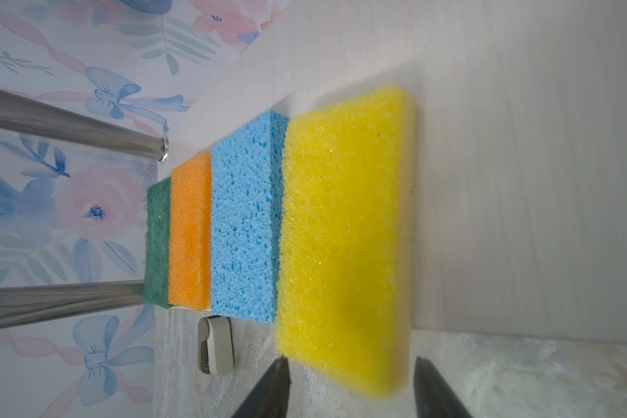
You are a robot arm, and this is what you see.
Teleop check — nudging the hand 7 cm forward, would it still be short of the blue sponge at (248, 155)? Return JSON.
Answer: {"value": true}
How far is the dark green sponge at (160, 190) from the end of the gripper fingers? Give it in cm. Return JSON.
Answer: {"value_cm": 26.7}
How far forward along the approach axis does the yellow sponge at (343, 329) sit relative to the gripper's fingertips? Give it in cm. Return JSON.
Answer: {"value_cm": 2.3}
